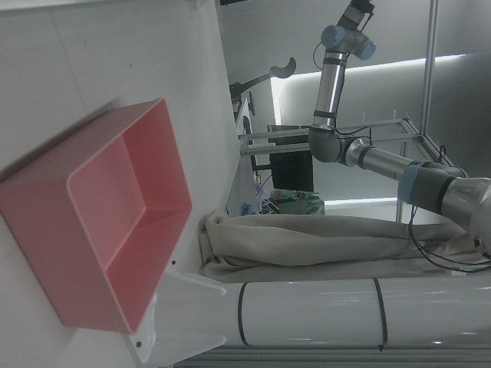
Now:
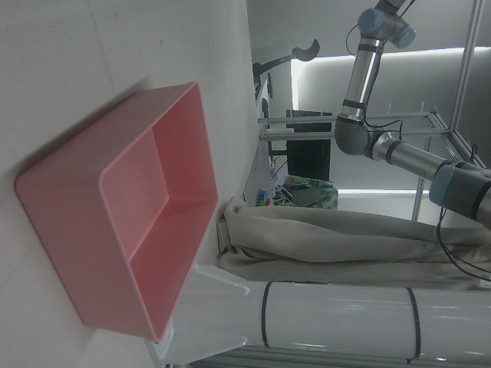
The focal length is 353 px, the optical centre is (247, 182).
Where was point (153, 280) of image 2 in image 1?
[130, 282]
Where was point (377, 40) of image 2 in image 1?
[340, 53]
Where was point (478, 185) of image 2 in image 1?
[440, 181]
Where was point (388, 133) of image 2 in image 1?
[359, 140]
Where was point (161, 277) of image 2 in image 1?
[137, 279]
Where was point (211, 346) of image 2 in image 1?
[192, 348]
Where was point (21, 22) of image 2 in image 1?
out of view
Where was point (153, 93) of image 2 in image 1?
[122, 110]
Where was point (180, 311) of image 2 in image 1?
[161, 316]
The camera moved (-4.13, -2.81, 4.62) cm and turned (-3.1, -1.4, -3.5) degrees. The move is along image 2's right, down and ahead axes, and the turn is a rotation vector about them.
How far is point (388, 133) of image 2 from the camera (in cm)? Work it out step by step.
Same point in image 1: (359, 140)
Lens distortion: small
Without the rotation = (359, 140) rotated by (3.1, 1.4, 3.5) degrees = (372, 127)
Parallax in x = 372 - 388 = -16 px
Pixels from centre = 372 - 247 = 125 px
Depth = (focal length · move right - pixels from centre · move ahead) / parallax = (353 · (-4.13) - 125 · 4.62) / (-16) = (-1457.89 - 577.5) / (-16) = -2035.39 / (-16) = 127.2 cm
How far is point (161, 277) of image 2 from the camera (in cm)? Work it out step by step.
Same point in image 1: (137, 279)
Lens distortion: small
Without the rotation = (137, 279) rotated by (3.1, 1.4, 3.5) degrees = (143, 252)
Parallax in y = 252 - 277 = -25 px
Pixels from centre = 252 - 182 = 70 px
Depth = (focal length · move down - pixels from centre · move ahead) / parallax = (353 · (-2.81) - 70 · 4.62) / (-25) = (-991.93 - 323.4) / (-25) = -1315.33 / (-25) = 52.6 cm
